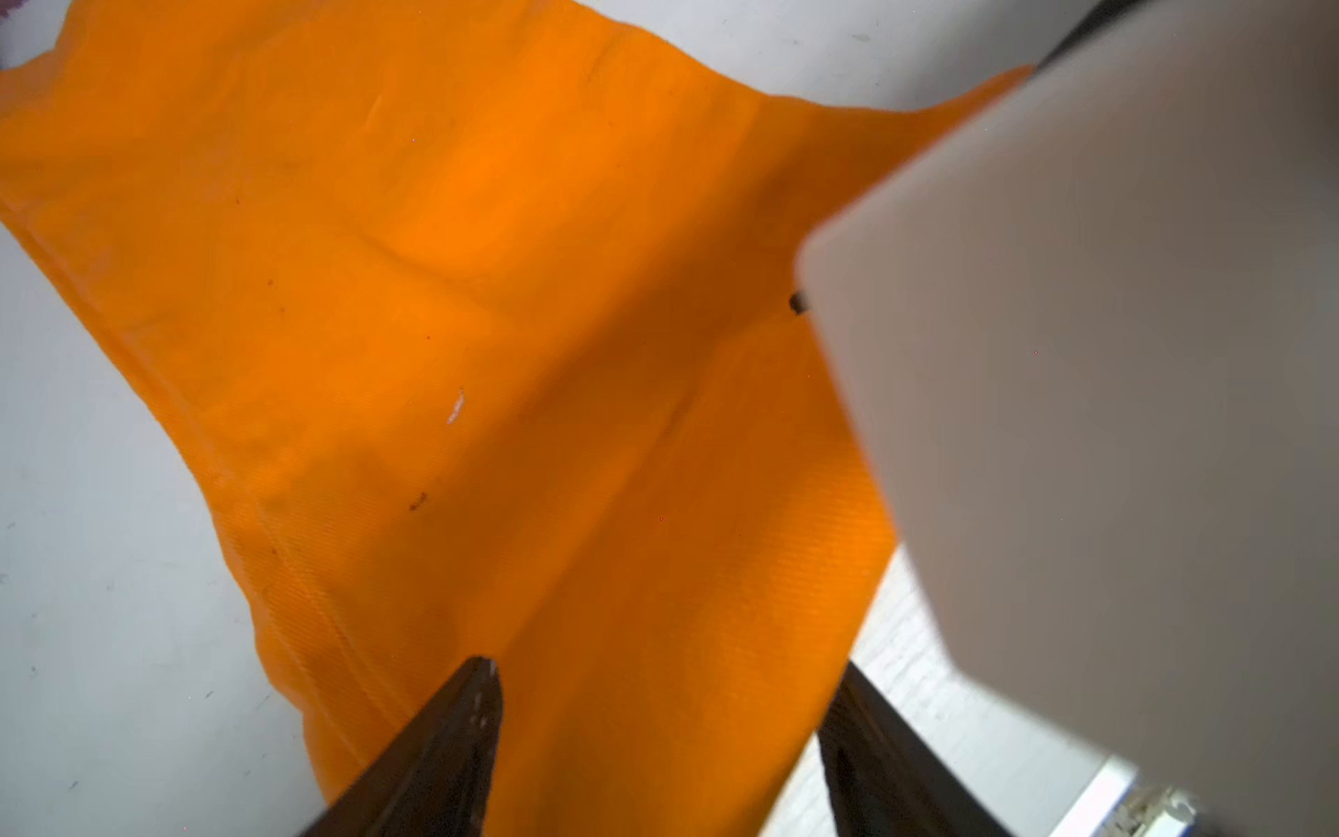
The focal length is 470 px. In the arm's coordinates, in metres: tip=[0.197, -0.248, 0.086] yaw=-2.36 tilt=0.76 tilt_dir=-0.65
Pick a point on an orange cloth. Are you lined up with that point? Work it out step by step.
Orange cloth: at (415, 239)
Going straight down, the gripper lands at: (689, 624)
Gap right in the picture ≈ -0.117 m
Gap up in the picture ≈ 0.148 m
Picture right, in the arm's axes = (cos(yaw), sin(yaw)) = (cos(-2.36), sin(-2.36)) = (-0.710, -0.704)
Picture up, in the arm's axes = (-sin(yaw), cos(yaw)) = (0.704, -0.710)
Move = gap right · picture right + gap up · picture up = -0.117 · (-0.710, -0.704) + 0.148 · (0.704, -0.710) = (0.187, -0.023) m
Goal = tip + move = (0.197, -0.248) + (0.187, -0.023) = (0.384, -0.271) m
Length of the move = √(0.187² + (-0.023)²) = 0.188 m
Lined up (within 0.02 m)? 0.188 ≥ 0.02, so no
